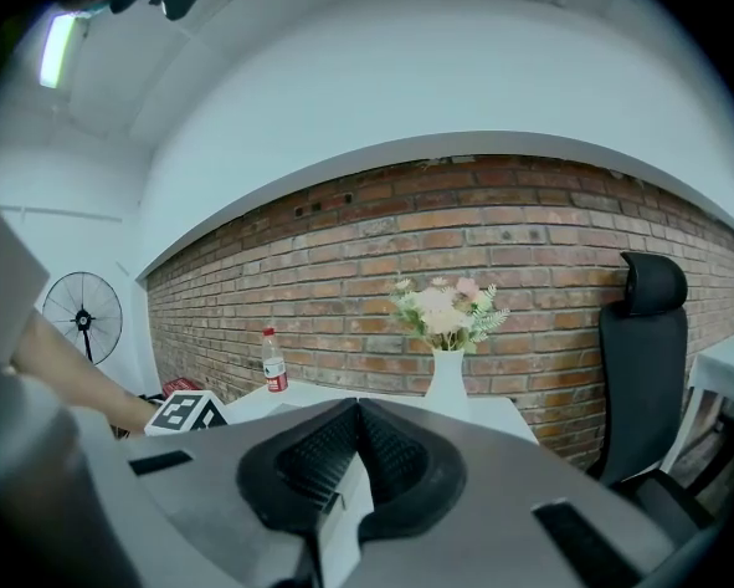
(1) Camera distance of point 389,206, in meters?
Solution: 0.524
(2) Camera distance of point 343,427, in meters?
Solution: 0.087
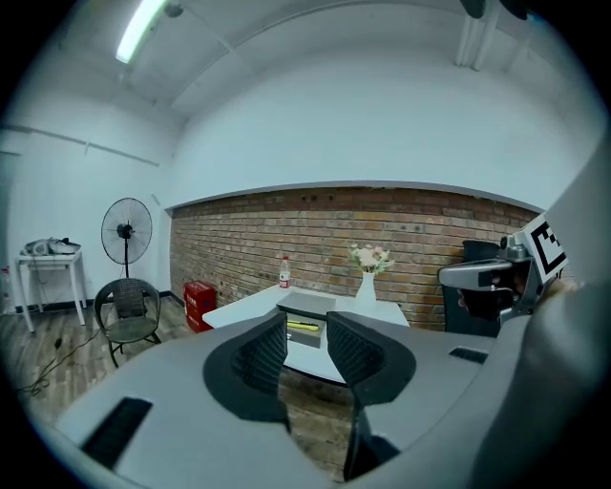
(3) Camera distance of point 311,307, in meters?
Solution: 0.580
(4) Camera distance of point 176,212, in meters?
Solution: 1.724
